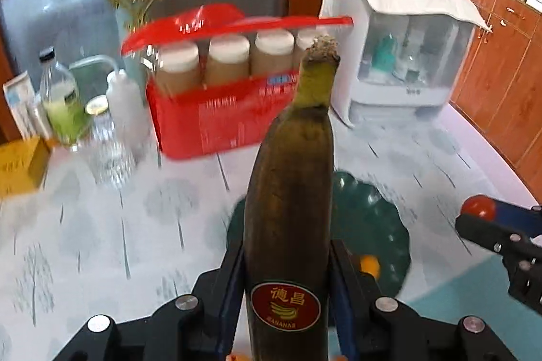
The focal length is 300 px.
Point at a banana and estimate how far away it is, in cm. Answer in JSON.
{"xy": [287, 221], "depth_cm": 9.3}
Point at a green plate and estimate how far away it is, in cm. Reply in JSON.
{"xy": [364, 219], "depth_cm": 41.4}
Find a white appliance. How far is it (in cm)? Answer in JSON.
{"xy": [404, 48], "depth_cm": 46.4}
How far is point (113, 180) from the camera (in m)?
0.426
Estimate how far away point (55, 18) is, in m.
0.383
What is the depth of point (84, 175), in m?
0.435
